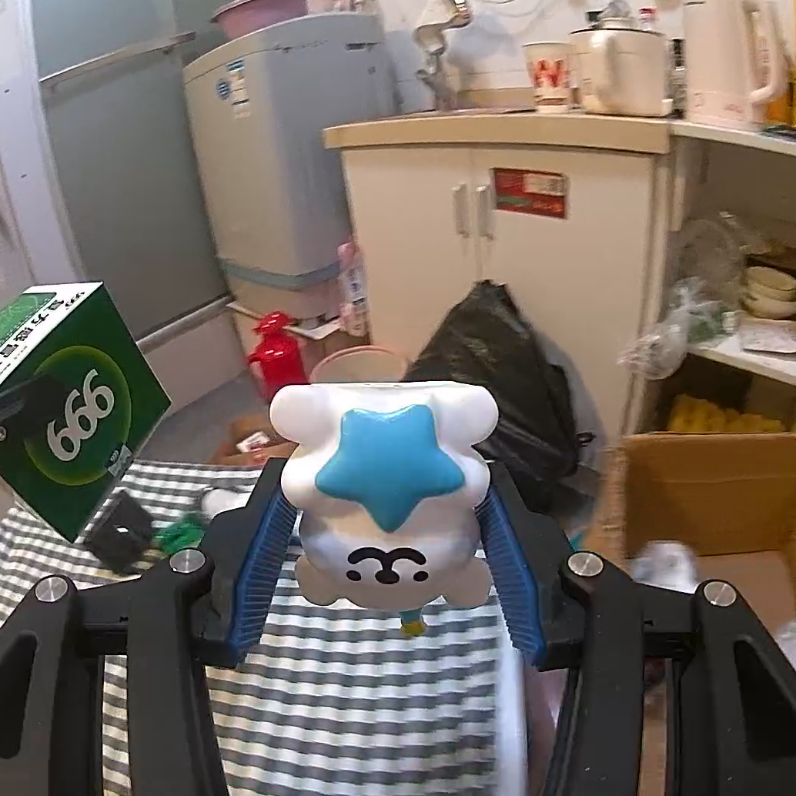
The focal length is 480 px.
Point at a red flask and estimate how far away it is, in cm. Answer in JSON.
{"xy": [277, 357], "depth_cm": 117.3}
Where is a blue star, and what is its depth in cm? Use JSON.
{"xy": [388, 462], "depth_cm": 9.2}
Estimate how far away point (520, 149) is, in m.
0.737
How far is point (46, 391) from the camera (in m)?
0.148
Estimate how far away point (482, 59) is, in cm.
108.6
